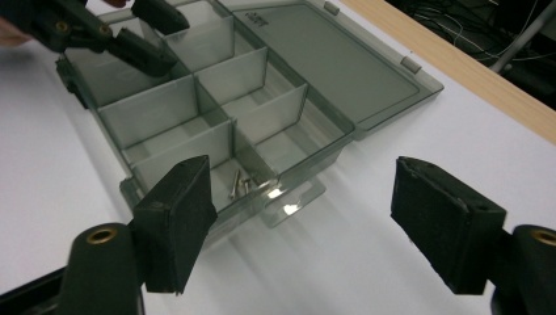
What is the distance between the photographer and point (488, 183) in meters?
0.225

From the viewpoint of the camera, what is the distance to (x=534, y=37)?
1316 millimetres

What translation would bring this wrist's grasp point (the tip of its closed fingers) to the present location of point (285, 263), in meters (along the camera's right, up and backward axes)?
(-0.004, -0.058, -0.062)

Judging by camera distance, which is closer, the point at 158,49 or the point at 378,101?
the point at 158,49

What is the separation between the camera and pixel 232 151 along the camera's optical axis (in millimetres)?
203

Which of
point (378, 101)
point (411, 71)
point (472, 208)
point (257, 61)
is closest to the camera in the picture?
point (472, 208)

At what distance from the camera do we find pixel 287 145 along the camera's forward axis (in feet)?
0.730

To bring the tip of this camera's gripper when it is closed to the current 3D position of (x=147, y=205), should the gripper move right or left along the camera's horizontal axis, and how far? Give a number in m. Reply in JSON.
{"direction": "left", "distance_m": 0.040}

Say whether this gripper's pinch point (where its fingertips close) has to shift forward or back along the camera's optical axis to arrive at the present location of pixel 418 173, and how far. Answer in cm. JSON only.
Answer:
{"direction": "back", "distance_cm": 2.6}

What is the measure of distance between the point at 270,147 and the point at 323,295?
0.108 m

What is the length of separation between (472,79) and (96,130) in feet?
1.294

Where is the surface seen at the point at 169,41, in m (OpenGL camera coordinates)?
(-0.084, 0.090, -0.221)

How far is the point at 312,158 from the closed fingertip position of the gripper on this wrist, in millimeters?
60

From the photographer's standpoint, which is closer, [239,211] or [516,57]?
[239,211]

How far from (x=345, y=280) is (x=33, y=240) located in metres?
0.185

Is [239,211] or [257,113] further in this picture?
[257,113]

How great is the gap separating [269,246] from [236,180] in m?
0.050

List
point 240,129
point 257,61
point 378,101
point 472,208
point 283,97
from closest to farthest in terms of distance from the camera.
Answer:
point 472,208, point 240,129, point 283,97, point 257,61, point 378,101

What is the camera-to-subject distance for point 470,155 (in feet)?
0.784

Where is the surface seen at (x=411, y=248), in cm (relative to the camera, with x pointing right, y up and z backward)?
(8.8, -6.1, -18.8)

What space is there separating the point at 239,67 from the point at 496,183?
0.223 meters

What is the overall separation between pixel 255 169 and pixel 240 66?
86 mm

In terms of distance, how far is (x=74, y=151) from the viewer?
0.200 m

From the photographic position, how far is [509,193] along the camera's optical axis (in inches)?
8.73

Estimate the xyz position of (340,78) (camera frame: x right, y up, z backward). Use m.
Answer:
(0.060, 0.076, -0.273)

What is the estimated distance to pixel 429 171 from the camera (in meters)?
0.086

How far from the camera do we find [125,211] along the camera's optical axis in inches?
7.09
